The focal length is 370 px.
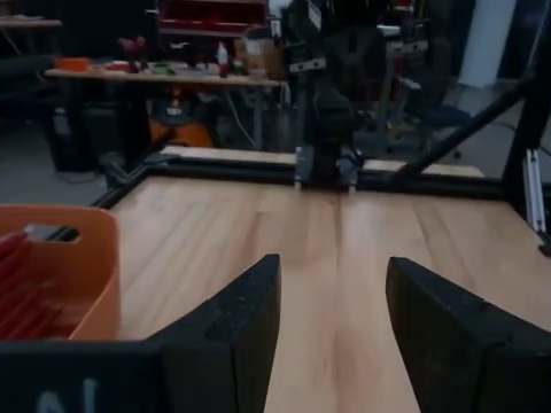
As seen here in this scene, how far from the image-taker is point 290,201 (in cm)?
69.1

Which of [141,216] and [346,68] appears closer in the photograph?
[346,68]

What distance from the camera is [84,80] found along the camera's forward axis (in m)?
3.008

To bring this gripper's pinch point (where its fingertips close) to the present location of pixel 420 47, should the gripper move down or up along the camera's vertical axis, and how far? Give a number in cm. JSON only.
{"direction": "up", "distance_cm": 21.2}

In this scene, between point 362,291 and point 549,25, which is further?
point 549,25

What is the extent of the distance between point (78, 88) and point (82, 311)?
3.101 metres

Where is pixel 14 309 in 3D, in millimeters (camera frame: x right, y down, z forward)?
(-231, 92, 346)

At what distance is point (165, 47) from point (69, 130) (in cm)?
106.8

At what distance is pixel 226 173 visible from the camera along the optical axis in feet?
2.531

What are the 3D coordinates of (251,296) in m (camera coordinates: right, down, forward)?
(-0.005, 0.019, 0.077)

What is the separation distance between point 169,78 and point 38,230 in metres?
2.609

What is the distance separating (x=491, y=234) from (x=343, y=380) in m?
0.397

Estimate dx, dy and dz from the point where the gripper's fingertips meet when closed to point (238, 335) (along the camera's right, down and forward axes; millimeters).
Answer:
(-25, 1, -46)

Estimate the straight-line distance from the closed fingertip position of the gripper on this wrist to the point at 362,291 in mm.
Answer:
378

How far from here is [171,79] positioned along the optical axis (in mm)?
2790

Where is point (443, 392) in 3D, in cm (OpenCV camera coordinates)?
(3.3, 3.7, 7.0)

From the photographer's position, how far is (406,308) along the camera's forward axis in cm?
8.6

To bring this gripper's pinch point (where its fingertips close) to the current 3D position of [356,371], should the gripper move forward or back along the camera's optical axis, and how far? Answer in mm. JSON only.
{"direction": "forward", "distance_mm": 251}

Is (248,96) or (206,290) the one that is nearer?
(206,290)

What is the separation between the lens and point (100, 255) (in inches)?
16.23

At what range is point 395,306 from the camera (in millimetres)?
94

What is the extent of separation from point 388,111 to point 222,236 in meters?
3.208

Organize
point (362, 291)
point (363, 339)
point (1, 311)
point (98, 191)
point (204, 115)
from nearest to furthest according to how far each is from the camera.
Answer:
point (1, 311)
point (363, 339)
point (362, 291)
point (98, 191)
point (204, 115)

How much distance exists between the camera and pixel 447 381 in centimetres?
6.9

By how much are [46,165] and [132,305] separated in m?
3.067

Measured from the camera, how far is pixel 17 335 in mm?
343

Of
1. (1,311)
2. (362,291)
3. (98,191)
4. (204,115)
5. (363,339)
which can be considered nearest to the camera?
(1,311)
